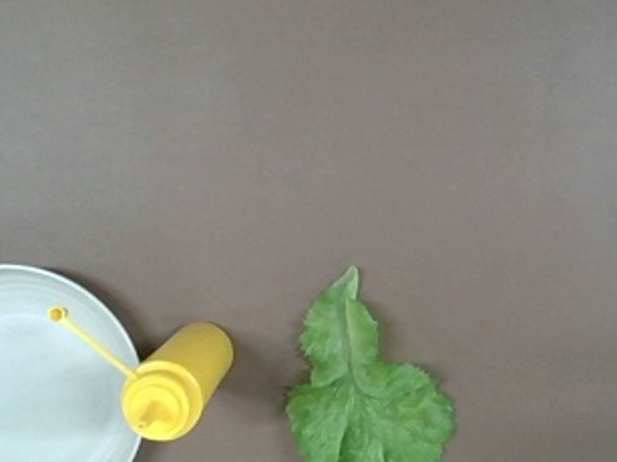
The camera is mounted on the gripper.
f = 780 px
1. Find out if the point at 45,426 is farther than 35 centimetres from the camera
Reply YES or NO.
YES
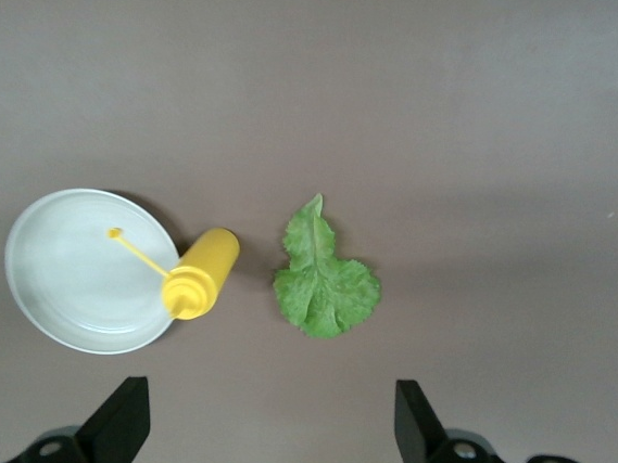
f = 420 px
2. Find out if the point at 375,391 is farther than 100 centimetres from the camera
Reply YES or NO.
NO
